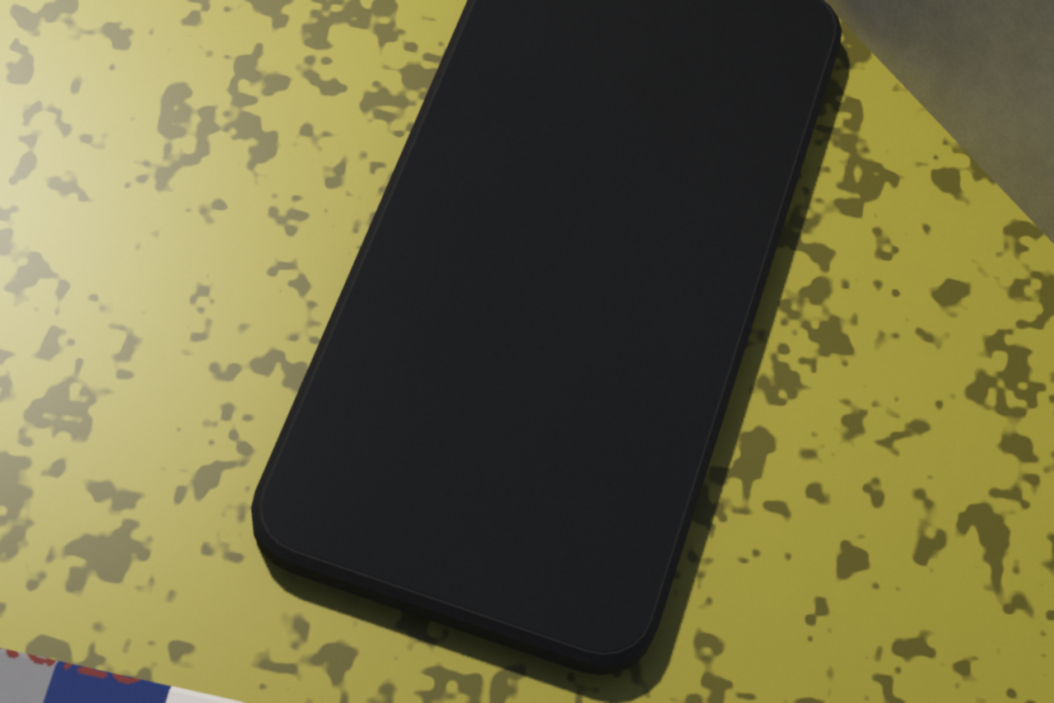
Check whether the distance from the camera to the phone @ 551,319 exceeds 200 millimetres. yes
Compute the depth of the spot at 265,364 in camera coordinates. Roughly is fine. 370 millimetres
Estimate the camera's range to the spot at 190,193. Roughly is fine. 386 millimetres
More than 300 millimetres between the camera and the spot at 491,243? yes
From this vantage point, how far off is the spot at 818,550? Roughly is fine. 362 millimetres
